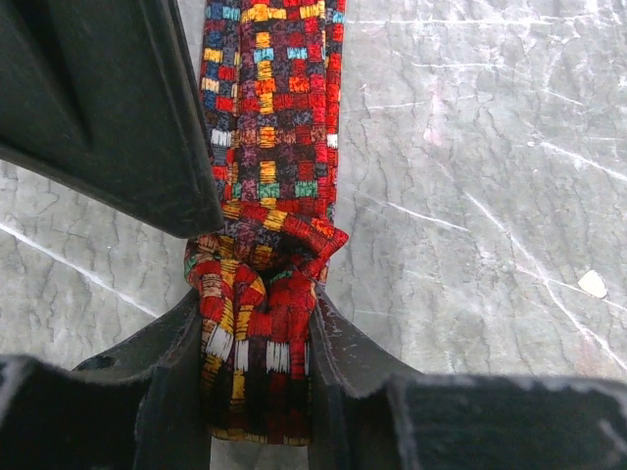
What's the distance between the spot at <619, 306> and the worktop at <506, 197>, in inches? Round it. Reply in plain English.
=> The distance is about 2 inches.
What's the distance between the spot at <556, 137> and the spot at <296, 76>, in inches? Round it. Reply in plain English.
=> The distance is about 4 inches.
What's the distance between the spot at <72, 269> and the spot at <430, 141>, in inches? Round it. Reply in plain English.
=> The distance is about 6 inches.
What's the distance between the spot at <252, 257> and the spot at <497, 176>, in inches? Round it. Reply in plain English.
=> The distance is about 4 inches.
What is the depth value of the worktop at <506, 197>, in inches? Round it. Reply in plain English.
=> Close to 7 inches.
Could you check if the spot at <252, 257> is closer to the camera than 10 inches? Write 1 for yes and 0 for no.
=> 1
